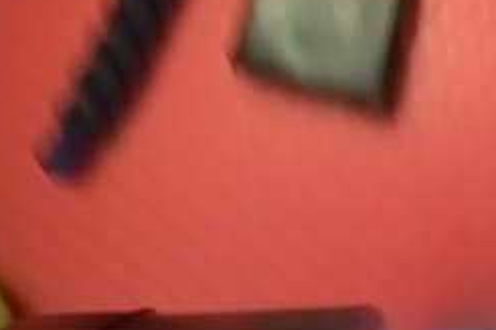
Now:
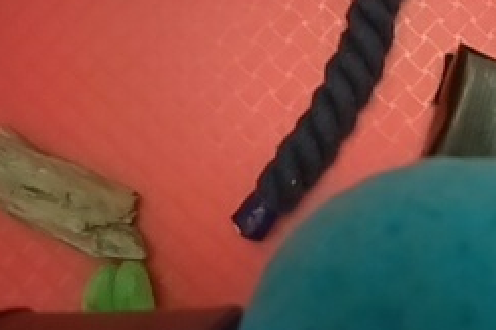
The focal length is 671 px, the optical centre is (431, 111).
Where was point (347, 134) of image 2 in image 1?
[153, 51]
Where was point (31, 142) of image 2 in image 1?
out of view
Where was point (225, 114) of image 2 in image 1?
[29, 46]
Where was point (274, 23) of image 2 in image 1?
out of view
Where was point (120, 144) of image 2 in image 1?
out of view
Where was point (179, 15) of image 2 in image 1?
out of view
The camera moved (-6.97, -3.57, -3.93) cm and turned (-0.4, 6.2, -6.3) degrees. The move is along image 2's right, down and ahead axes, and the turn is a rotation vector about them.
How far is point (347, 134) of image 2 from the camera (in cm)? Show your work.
Same point in image 1: (153, 51)
Lens distortion: small
Corrected for the turn = (153, 51) rotated by (0.4, -6.2, 6.3) degrees = (73, 7)
Disparity in x = 73 - 347 = -274 px
Pixels from centre = 73 - 431 = -358 px
Depth = (focal length × move right - pixels from centre × move ahead) / disparity = (671 × (-6.97) - (-358) × (-3.93)) / (-274) = (-4676.87 - 1406.94) / (-274) = -6083.81 / (-274) = 22.2 cm
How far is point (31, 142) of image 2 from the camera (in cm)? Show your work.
Same point in image 1: out of view, so can't triangulate
Estimated depth ≈ 21.3 cm
